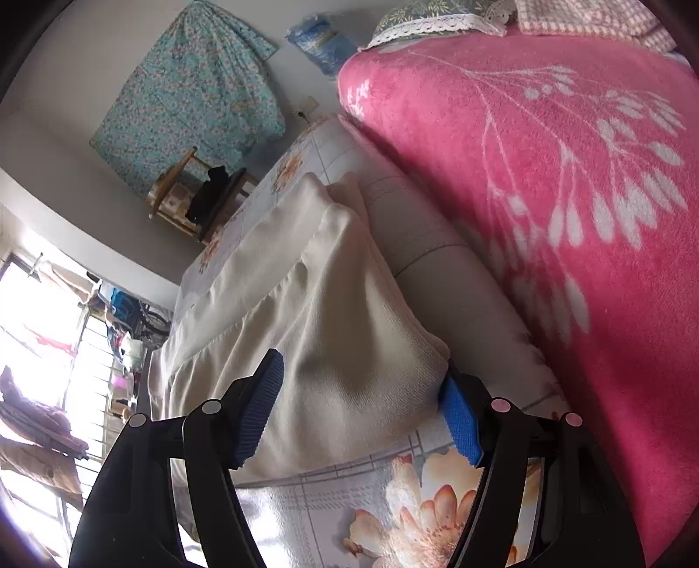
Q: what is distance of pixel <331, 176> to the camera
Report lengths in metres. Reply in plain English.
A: Pixel <331, 176> sits about 0.27 m away.
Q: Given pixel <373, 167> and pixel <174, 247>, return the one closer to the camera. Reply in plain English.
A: Pixel <373, 167>.
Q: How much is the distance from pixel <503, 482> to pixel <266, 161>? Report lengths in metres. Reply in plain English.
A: It's about 1.85 m.
